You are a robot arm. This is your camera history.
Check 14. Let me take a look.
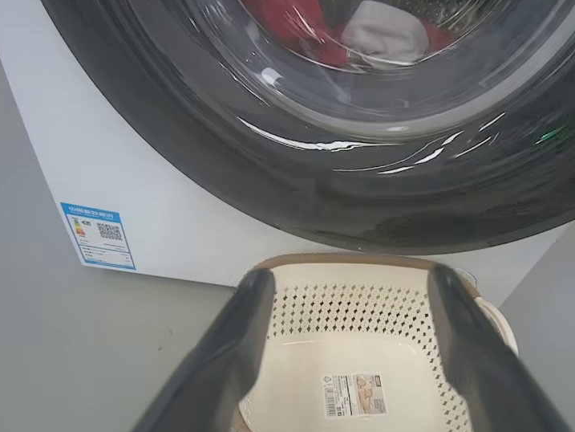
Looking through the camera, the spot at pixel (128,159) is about 428 millimetres away.
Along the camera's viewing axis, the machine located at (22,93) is 397 millimetres out.
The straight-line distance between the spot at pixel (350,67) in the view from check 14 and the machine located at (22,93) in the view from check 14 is 314 millimetres.
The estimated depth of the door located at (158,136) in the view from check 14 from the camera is 355 millimetres.
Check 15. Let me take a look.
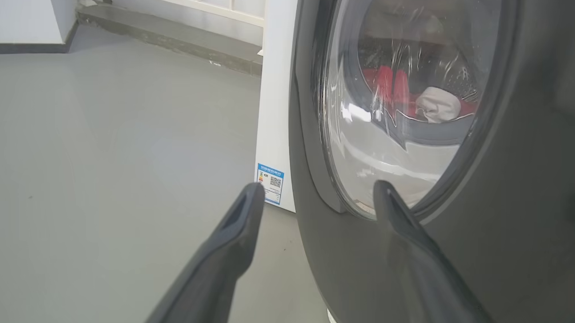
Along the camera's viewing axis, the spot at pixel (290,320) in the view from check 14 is 515 millimetres out.
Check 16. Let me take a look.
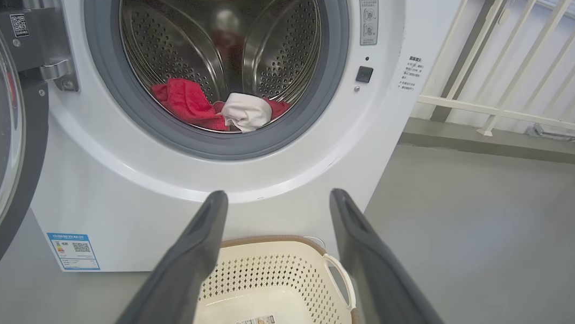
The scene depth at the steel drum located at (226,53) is 644 millimetres.
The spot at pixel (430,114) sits 1406 millimetres from the camera.
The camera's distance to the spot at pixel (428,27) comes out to 342 millimetres.
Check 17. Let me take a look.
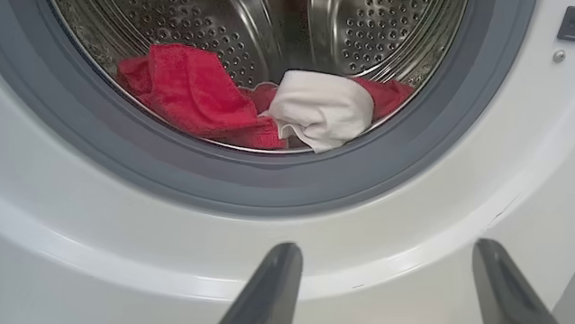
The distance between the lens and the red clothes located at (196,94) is 372 millimetres.
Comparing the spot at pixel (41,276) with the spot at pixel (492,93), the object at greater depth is the spot at pixel (41,276).
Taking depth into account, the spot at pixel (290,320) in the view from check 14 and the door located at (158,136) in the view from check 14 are 283 millimetres apart.
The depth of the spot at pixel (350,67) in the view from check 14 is 403 millimetres.
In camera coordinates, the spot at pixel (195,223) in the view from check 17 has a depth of 351 millimetres.
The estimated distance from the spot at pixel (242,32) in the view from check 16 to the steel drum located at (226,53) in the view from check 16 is 67 millimetres.
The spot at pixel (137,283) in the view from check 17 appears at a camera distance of 364 millimetres.
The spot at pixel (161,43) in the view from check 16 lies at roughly 567 millimetres from the camera.
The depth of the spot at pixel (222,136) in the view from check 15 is 921 millimetres.
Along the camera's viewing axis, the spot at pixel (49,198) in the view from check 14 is 663 millimetres out.
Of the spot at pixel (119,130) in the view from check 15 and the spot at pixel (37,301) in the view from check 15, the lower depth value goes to the spot at pixel (37,301) in the view from check 15.
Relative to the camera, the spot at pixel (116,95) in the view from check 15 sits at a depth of 1024 millimetres.
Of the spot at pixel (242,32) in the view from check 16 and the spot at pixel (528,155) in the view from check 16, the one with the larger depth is the spot at pixel (528,155) in the view from check 16.
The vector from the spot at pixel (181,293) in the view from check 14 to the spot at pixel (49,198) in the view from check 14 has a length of 276 millimetres.
